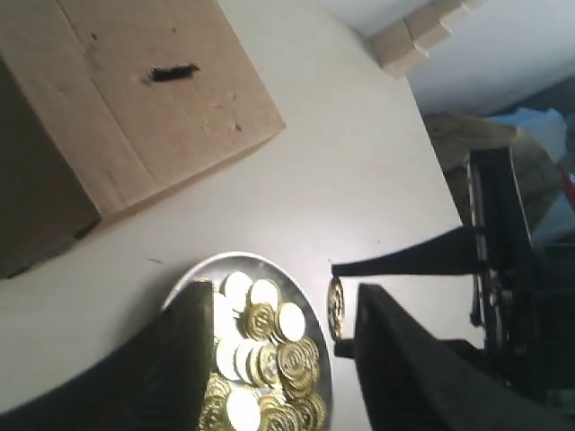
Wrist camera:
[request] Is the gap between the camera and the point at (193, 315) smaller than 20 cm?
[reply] Yes.
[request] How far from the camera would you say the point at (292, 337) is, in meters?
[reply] Roughly 0.416 m.
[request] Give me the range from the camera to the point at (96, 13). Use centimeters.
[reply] Roughly 25.6 cm.
